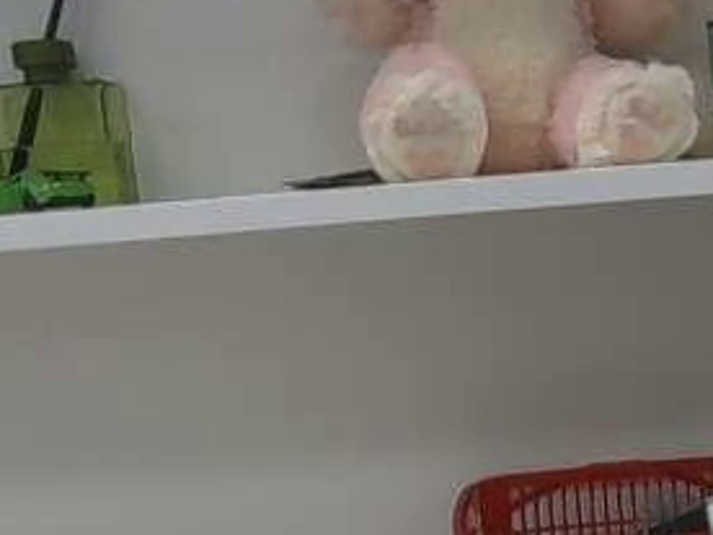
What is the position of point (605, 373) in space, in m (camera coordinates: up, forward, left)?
(-0.081, 0.768, -0.192)

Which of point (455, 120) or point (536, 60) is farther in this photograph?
point (536, 60)

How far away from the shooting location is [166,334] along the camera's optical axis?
31.68 inches

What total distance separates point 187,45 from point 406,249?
0.697 feet

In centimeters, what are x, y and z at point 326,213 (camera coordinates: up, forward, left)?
(2.7, 54.0, 1.4)

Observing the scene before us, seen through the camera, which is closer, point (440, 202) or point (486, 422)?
point (440, 202)

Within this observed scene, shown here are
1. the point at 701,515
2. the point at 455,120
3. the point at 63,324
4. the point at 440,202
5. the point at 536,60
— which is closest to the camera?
the point at 440,202

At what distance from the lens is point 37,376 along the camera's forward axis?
0.82 meters

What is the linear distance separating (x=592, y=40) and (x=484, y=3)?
0.247 feet

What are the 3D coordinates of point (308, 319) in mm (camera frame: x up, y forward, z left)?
(-40, 791, 34)

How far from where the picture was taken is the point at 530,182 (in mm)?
528

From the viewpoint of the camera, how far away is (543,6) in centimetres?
64.0

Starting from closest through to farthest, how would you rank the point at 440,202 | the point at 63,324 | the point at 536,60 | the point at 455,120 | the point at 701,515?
the point at 440,202, the point at 455,120, the point at 536,60, the point at 701,515, the point at 63,324

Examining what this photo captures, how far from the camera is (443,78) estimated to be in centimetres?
55.5

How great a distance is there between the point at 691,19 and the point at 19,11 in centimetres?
47.1

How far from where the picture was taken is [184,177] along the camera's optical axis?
79.5 cm

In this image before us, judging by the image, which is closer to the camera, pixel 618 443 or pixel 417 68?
pixel 417 68

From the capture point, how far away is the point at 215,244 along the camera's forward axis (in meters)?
0.64

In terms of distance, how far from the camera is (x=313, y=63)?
0.78 m

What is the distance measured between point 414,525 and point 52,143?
38.1cm

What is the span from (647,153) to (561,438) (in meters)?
0.29

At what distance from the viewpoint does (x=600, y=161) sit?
57.1 cm

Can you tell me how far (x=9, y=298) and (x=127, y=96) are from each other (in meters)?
0.18
